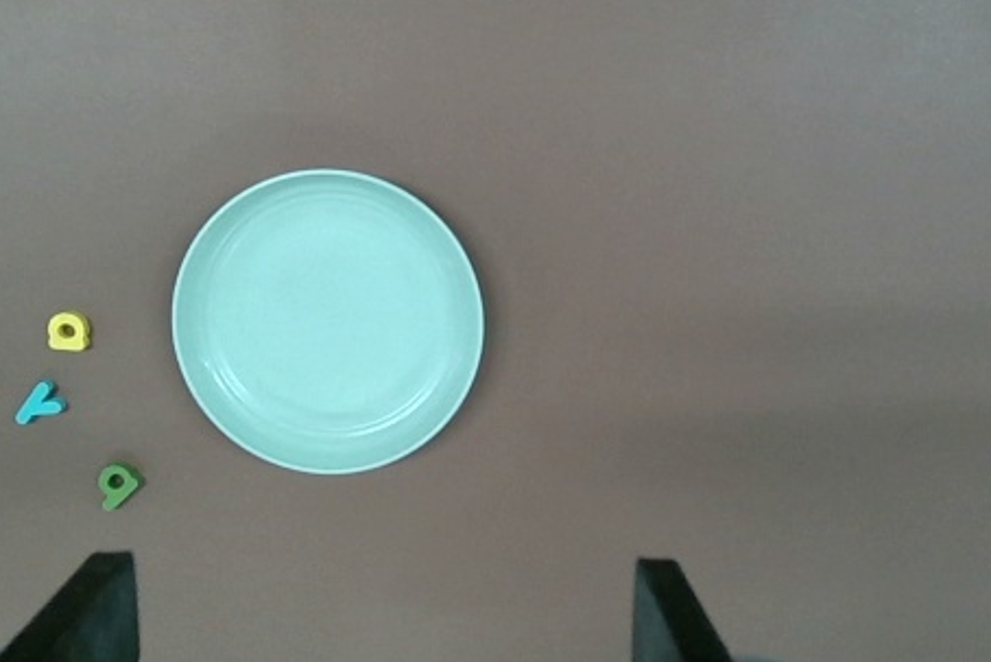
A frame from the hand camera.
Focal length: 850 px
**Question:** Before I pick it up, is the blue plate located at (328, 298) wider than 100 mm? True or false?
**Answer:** True.

